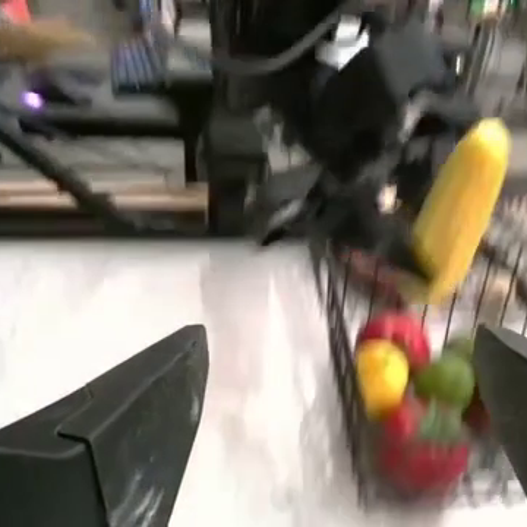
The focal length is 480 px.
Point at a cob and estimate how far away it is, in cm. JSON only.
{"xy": [448, 229], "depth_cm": 27.9}
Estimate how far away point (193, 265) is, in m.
0.60
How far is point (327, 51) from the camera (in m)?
0.30
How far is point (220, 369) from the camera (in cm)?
46.2
